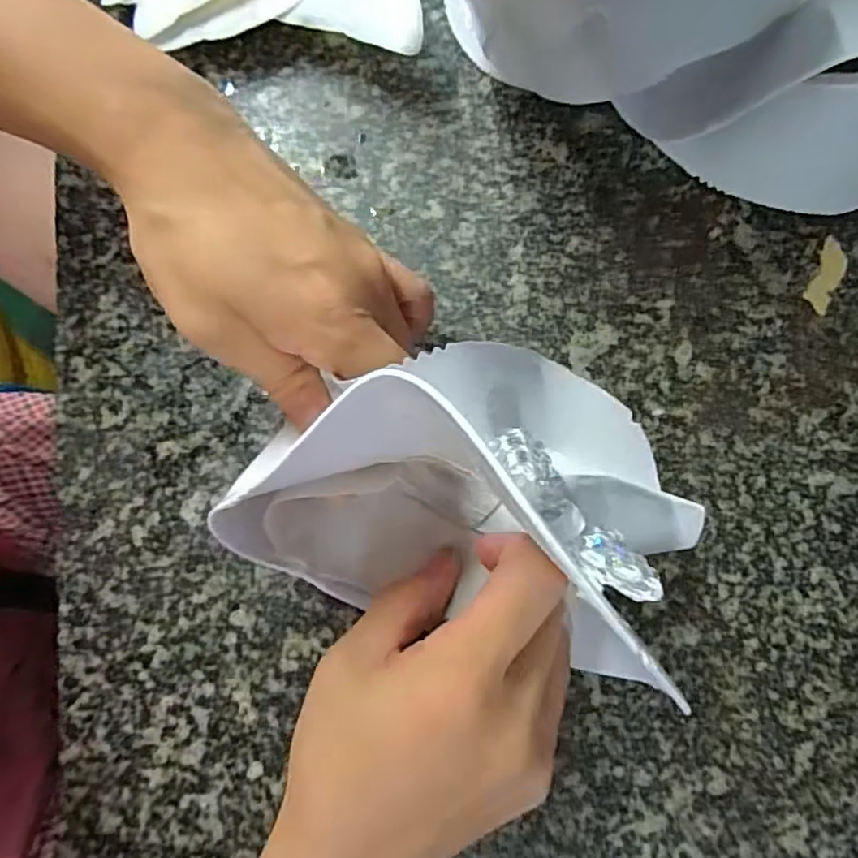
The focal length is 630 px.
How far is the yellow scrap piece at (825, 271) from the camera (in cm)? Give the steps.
Opposite edges: (840, 243), (813, 310)
Physical size ≈ 2.9 cm
Size in the image = √((840 - 813)² + (310 - 243)²) = 72 px
Distance = focal length × physical size / size in the image = 630 × 2.9 / 72 = 25.4 cm
